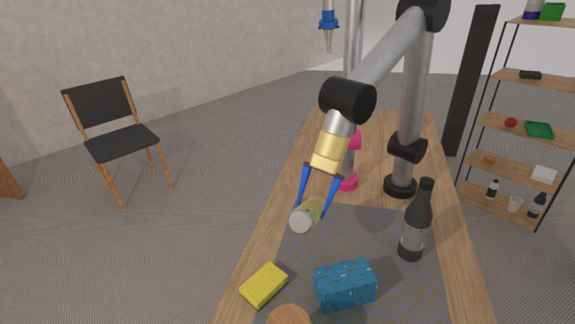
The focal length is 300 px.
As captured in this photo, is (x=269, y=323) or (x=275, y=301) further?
(x=275, y=301)

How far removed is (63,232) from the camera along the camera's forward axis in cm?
212.7

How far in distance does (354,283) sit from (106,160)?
1.976m

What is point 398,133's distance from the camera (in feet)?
2.872

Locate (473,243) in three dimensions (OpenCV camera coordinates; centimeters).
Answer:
(114.3, 50.1, 186.4)

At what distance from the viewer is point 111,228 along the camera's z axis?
7.006 ft

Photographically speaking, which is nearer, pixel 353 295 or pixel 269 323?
pixel 269 323

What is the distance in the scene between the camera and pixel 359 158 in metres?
1.167

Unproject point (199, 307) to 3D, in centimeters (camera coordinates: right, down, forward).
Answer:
(-46.2, 76.7, 160.4)

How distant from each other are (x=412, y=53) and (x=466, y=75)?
194.2cm

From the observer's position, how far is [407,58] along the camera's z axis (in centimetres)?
73.3

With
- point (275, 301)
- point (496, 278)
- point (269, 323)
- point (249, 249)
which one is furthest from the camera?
point (496, 278)

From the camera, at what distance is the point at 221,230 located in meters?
2.066

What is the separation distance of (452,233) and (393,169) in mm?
240

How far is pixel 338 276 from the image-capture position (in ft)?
2.132

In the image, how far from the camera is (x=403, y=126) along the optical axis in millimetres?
845

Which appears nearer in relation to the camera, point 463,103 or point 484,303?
point 484,303

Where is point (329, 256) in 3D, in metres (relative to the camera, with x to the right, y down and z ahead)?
(0.109, 0.244, 0.785)

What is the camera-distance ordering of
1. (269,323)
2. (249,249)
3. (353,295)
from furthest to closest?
(249,249)
(353,295)
(269,323)

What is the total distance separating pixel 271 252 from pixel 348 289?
0.247 meters

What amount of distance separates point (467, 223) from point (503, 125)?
0.662m

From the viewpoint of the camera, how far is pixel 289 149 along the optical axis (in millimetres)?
2920

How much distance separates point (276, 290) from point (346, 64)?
1.952ft
